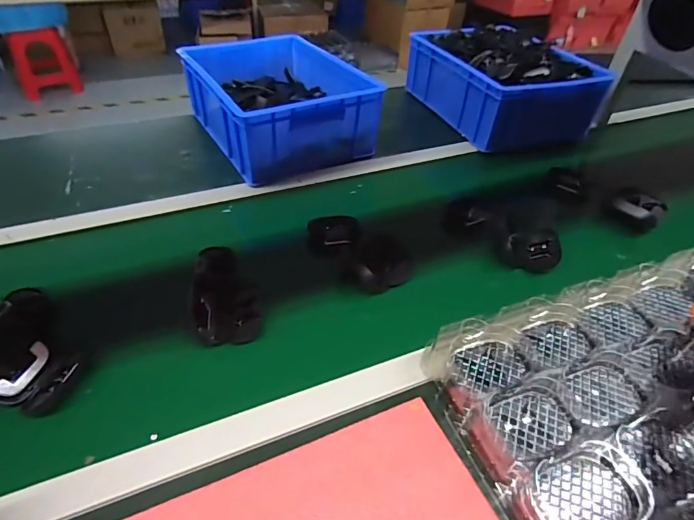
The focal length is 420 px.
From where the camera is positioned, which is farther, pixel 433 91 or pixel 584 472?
pixel 433 91

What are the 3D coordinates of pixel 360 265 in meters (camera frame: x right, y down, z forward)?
(0.018, 0.007, 0.593)

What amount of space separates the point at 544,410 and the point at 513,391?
34 mm

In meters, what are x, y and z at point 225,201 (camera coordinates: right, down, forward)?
(-0.224, -0.109, 0.764)

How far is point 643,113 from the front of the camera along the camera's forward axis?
3.367ft

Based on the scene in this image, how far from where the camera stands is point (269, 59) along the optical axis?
1005 mm

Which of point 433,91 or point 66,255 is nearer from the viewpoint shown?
point 66,255

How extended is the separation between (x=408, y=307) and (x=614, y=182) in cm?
77.9

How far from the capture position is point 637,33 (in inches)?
35.61

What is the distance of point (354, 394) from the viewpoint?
0.499 metres

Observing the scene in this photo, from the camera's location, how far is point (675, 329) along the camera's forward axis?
539mm

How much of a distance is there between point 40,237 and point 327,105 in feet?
1.742

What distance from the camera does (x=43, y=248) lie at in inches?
26.28

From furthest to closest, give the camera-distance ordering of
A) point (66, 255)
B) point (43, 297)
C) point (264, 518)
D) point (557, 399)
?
point (66, 255) > point (43, 297) > point (557, 399) > point (264, 518)

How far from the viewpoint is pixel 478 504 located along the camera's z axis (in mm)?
414

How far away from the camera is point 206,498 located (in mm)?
399

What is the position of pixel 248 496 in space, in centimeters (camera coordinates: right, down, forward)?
(-9.5, 22.7, 40.7)

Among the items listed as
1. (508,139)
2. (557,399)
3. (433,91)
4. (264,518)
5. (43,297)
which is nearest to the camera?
(264,518)

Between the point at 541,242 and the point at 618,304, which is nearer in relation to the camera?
the point at 618,304

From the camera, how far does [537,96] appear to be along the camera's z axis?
86.1 cm

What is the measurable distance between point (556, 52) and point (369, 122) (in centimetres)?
52.6

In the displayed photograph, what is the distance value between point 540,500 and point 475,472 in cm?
6.7

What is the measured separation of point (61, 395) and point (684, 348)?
0.720 meters
